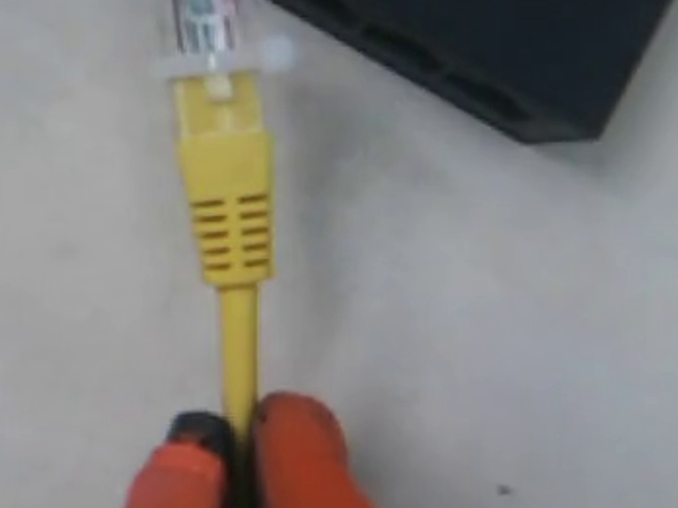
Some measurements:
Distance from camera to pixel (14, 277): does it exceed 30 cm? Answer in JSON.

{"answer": false}

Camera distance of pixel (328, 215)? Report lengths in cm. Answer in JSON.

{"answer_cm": 15.2}

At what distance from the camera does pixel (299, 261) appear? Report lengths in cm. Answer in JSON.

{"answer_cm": 15.2}

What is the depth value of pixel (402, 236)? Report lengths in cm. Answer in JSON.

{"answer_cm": 15.5}

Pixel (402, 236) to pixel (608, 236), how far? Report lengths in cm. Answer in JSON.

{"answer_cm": 3.5}

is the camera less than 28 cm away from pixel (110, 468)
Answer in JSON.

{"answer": true}

